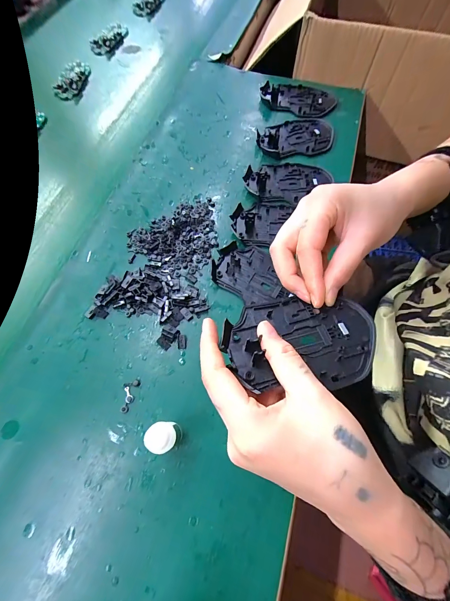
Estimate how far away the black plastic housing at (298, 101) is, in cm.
42.7
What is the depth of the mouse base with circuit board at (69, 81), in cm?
46.5
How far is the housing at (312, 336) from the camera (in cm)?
20.0
